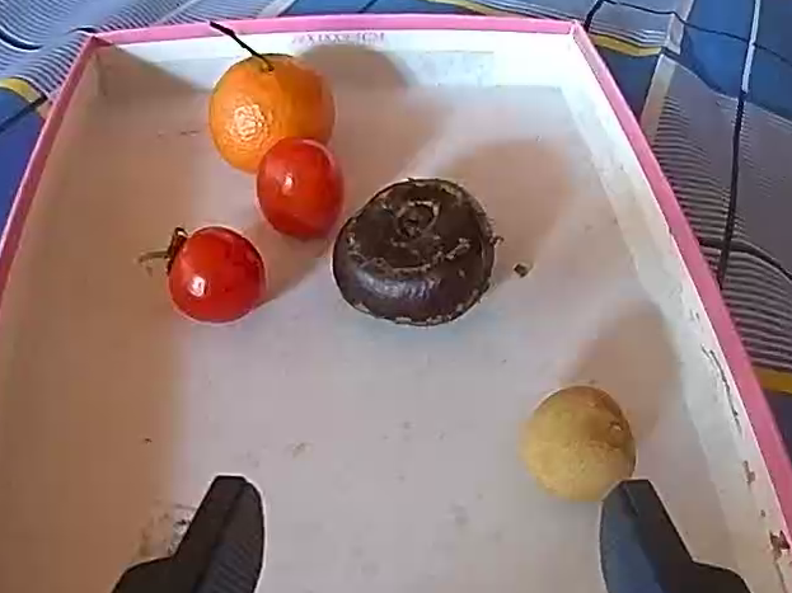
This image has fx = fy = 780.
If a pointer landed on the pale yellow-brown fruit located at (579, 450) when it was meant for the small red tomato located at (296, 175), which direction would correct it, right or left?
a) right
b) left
b) left
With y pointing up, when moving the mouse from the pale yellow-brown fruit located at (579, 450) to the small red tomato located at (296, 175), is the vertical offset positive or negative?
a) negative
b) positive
b) positive
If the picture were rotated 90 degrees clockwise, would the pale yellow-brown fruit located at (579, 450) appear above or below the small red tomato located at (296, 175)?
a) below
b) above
a) below
